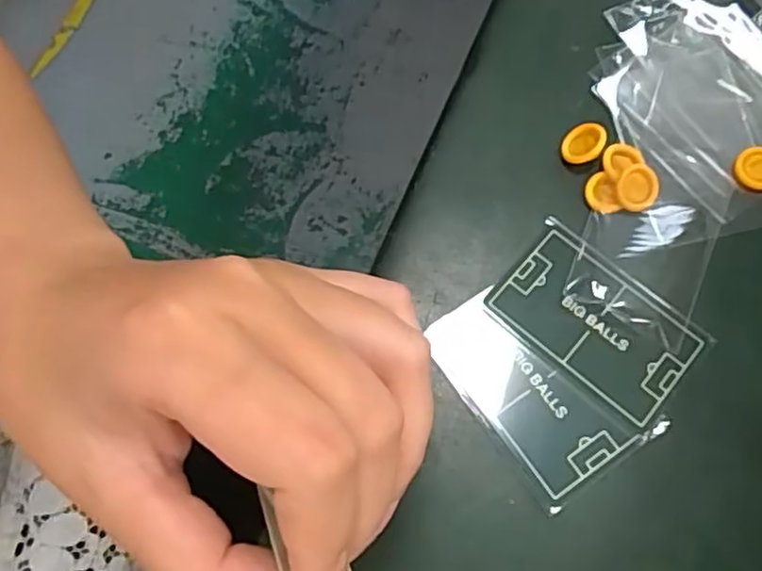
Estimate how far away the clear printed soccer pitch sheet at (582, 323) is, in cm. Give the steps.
Endpoints: (517, 262), (676, 386)
True span ≈ 8.5 cm
Apparent span = √((676 - 517)² + (386 - 262)²) = 202 px
Focal length ≈ 670 px
Depth = focal length · true span / apparent span = 670 · 8.5 / 202 = 28.2 cm
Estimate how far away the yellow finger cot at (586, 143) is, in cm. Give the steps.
Endpoints: (560, 143), (606, 143)
True span ≈ 2.1 cm
Apparent span = 606 - 560 = 46 px
Depth = focal length · true span / apparent span = 670 · 2.1 / 46 = 30.6 cm
